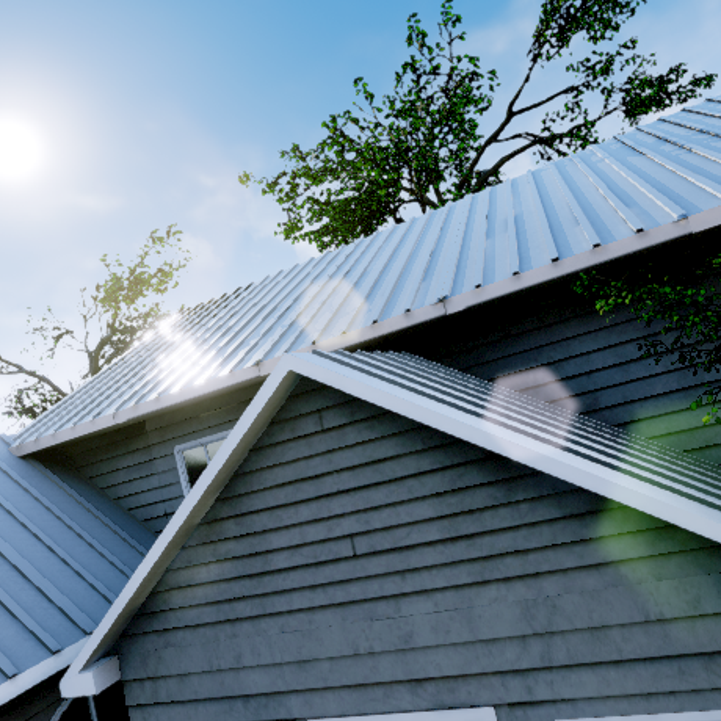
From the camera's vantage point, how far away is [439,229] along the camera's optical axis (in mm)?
9939

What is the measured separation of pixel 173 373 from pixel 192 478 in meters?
1.91

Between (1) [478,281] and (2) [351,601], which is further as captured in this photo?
(1) [478,281]

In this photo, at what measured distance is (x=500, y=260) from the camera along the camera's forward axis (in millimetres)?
6816

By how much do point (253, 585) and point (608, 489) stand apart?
133 inches

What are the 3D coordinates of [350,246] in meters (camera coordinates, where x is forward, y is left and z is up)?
(12.64, 0.21, 2.86)

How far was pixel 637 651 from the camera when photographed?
136 inches

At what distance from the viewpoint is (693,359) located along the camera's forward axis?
535cm

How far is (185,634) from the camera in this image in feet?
17.2

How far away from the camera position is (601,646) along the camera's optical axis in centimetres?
356

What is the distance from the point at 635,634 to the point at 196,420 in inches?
291

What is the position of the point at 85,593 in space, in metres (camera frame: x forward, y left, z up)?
(7.74, 3.90, -3.33)

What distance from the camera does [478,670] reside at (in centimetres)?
394

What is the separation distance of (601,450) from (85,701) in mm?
7702

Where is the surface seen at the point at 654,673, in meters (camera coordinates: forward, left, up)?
(3.40, -2.11, -2.24)

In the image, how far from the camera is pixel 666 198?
5876 millimetres

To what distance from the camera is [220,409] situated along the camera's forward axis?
8.81 metres

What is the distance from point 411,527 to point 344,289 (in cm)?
588

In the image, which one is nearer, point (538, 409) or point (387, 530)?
point (387, 530)

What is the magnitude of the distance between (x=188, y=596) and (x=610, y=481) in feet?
13.7

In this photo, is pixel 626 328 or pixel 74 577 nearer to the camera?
pixel 626 328

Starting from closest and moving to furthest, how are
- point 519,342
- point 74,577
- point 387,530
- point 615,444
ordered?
point 387,530
point 615,444
point 519,342
point 74,577

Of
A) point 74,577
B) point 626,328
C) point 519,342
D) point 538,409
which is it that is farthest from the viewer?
point 74,577
